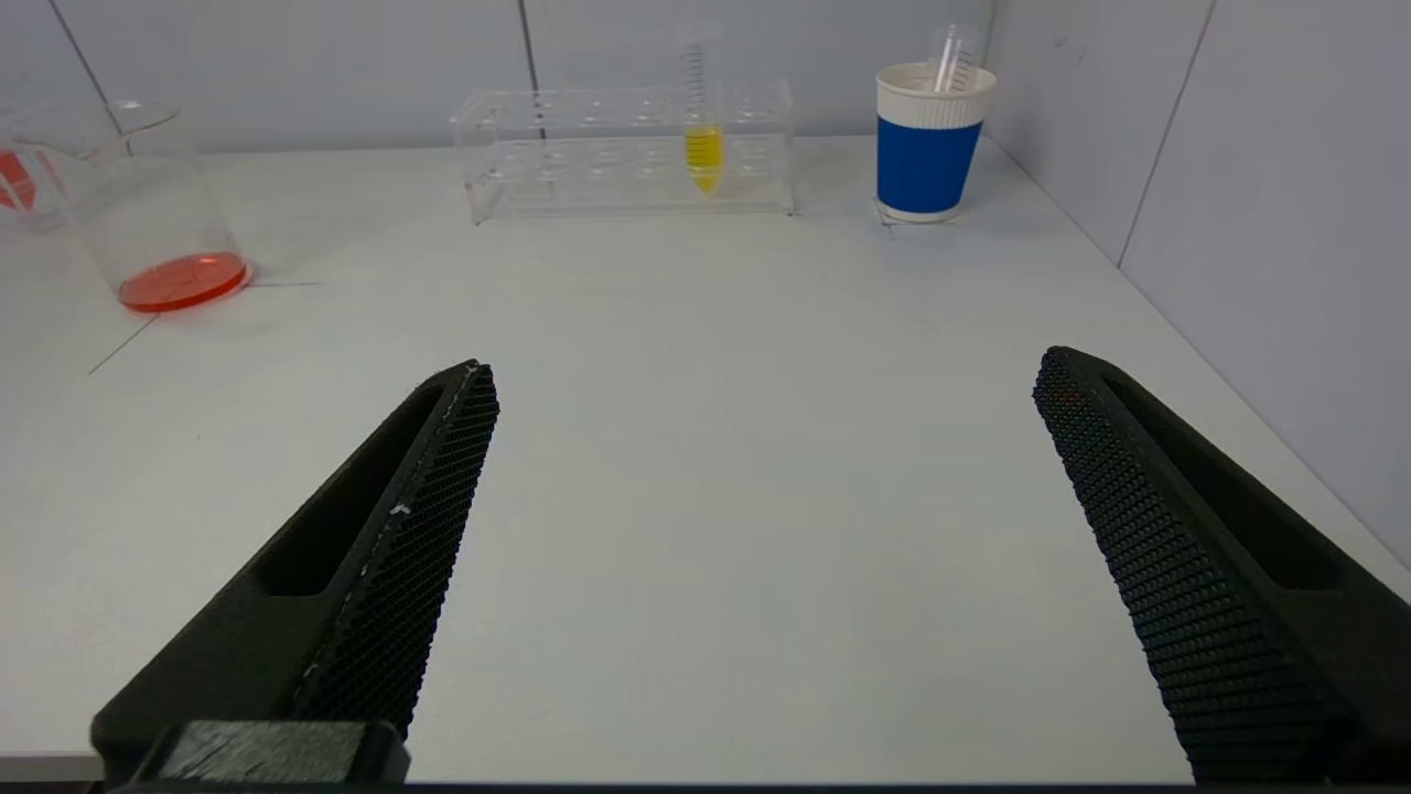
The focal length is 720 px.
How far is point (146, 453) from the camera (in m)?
0.328
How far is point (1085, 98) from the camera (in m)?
0.477
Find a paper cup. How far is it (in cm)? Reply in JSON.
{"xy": [928, 122], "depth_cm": 45.3}
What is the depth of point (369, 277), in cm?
45.8
